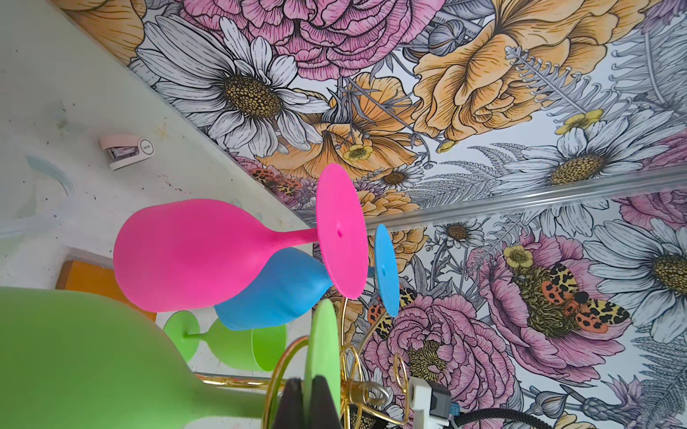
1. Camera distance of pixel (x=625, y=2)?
448 mm
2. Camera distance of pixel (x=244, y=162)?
686 mm
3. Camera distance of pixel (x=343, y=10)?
414 mm
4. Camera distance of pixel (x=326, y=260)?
155 mm
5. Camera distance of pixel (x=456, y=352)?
809 mm
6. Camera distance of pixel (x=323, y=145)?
653 mm
